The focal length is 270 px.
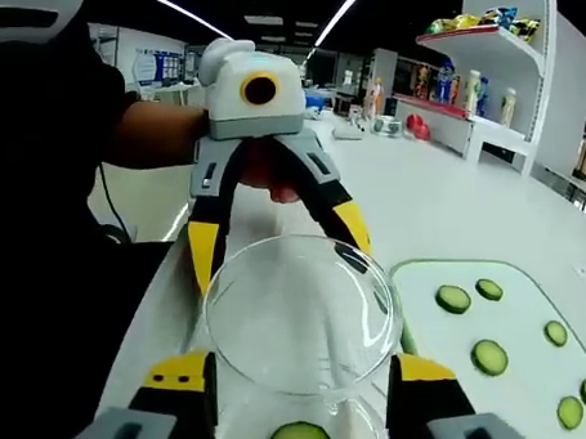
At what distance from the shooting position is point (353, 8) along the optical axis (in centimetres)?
399.3

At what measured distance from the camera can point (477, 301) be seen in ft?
0.65

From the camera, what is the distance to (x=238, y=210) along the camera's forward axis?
0.33m

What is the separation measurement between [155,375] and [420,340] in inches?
6.66

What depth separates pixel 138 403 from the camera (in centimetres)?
5.6

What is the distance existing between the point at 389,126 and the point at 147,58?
690.1 centimetres

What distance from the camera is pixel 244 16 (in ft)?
16.16

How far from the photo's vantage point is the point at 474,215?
0.38m

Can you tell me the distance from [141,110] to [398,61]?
684.3 cm

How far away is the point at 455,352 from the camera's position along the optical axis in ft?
0.50

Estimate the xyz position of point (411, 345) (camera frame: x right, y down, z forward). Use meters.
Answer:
(0.082, 0.088, 0.162)

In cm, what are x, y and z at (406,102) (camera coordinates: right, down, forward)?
(56.1, -59.2, 118.6)

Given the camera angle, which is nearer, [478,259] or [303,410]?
[303,410]

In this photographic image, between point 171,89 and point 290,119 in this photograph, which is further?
point 171,89

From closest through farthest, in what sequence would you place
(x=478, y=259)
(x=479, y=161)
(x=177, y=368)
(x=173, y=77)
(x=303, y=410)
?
(x=177, y=368), (x=303, y=410), (x=478, y=259), (x=479, y=161), (x=173, y=77)

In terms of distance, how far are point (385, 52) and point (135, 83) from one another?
19.673ft

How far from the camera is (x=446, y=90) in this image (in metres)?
0.95
